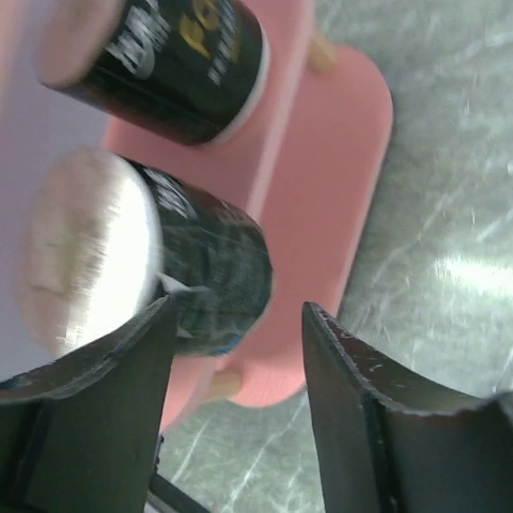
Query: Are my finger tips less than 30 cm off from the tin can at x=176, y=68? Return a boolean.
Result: True
